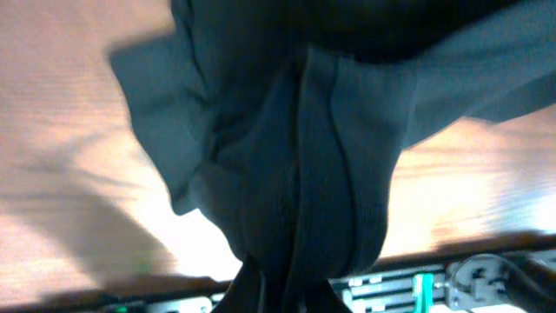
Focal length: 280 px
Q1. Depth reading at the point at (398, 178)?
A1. Roughly 36.8 cm from the viewpoint.

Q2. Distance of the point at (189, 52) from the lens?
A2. I'd estimate 31.5 cm.

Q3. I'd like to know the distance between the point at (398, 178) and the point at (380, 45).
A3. Around 16.7 cm, point to point.

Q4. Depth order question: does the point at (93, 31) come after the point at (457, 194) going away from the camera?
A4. No.

